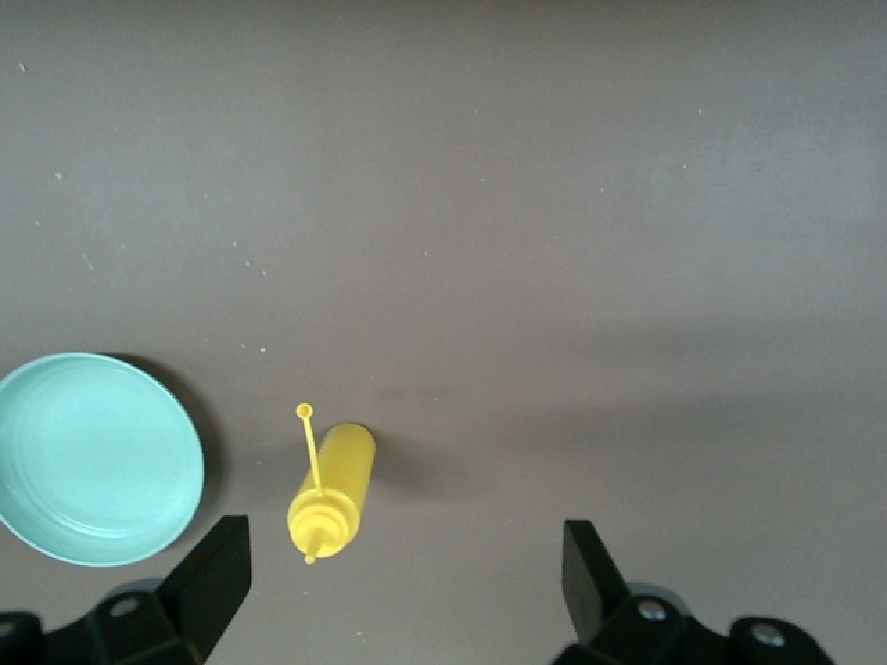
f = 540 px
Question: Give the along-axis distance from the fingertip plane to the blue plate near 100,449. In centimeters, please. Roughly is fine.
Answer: 32 cm

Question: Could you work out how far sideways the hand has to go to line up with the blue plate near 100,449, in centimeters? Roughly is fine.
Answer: 30 cm left

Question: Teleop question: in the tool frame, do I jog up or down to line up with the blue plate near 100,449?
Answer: down

